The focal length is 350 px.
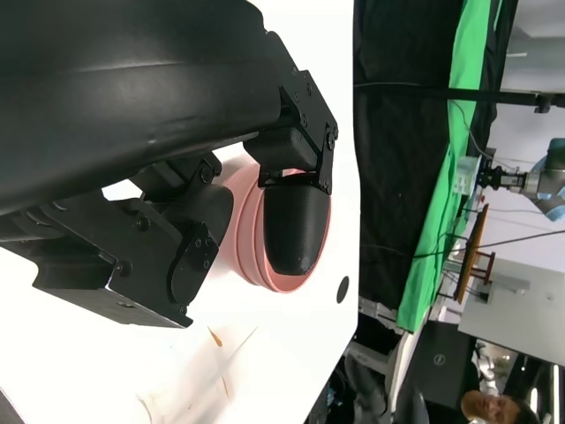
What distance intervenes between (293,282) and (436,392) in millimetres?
1407

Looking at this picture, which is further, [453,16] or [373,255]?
[373,255]

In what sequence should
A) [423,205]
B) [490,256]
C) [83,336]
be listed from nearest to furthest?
[83,336] < [423,205] < [490,256]

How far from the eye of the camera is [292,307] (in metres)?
0.529

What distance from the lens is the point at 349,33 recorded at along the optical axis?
48.4cm

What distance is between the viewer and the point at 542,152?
69.72 inches

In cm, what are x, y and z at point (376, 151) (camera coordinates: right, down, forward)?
(23.5, -16.0, 92.4)

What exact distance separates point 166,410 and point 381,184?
788 mm

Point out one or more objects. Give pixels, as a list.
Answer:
- pink bowls (257,238)
- person (490,408)

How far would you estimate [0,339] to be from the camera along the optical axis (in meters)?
0.198

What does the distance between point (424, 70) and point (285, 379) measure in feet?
2.303

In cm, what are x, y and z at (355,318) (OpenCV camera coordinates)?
(16.1, 25.3, 83.0)

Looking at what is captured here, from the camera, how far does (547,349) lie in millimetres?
1278

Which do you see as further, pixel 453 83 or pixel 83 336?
pixel 453 83

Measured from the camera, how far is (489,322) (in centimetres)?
140.9

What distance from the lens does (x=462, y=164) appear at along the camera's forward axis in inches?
40.05

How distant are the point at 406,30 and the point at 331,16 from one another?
0.418 m

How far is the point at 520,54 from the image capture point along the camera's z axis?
64.45 inches
